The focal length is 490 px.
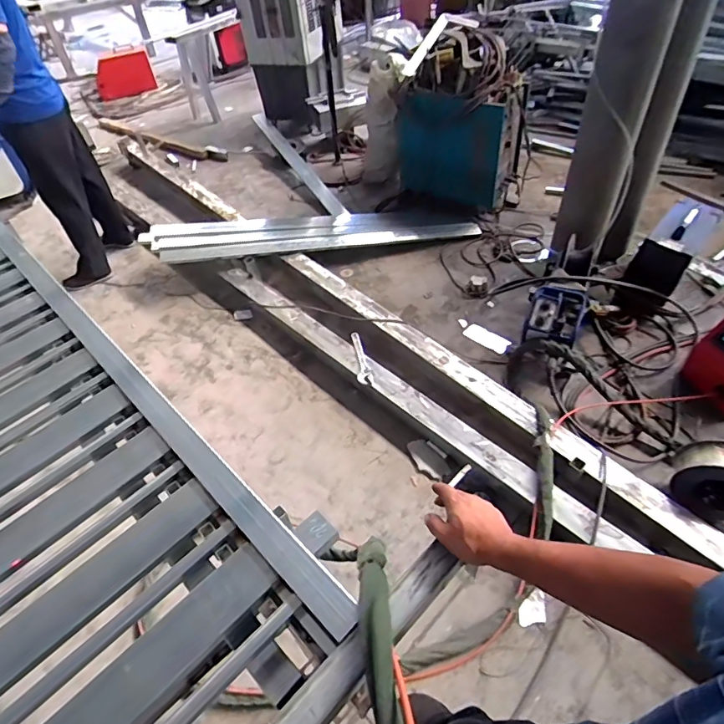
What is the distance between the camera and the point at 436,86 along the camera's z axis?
2.236m

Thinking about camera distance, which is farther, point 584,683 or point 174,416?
point 584,683

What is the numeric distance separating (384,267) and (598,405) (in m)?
1.183

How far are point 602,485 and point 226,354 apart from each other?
1556 millimetres

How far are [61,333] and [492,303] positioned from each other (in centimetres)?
177.8

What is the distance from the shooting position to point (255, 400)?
1.982 metres

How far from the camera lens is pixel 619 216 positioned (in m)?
2.085

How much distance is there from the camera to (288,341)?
86.76 inches

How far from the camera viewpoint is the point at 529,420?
5.529 feet

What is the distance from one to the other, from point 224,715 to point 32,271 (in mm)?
1252

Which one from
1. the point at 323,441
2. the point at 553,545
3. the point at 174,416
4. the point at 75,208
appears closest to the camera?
the point at 553,545

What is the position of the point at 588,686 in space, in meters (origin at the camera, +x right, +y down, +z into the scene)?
(0.591, 0.846, 1.269)

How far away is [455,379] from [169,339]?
51.72 inches

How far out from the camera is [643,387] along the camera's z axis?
1958 millimetres

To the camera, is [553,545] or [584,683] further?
[584,683]

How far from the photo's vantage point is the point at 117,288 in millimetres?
2564

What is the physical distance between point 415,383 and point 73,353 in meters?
1.376

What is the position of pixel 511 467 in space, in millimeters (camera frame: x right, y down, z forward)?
(490, 348, 1600)

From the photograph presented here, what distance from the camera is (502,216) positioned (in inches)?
106.79

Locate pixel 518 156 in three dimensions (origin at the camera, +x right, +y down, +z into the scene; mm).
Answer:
(826, -1081, 2565)

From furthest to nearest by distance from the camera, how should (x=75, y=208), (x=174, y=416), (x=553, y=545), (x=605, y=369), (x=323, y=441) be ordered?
(x=75, y=208) > (x=605, y=369) > (x=323, y=441) > (x=174, y=416) > (x=553, y=545)

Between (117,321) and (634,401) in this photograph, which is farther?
(117,321)

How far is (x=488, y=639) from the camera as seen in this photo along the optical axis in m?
1.346
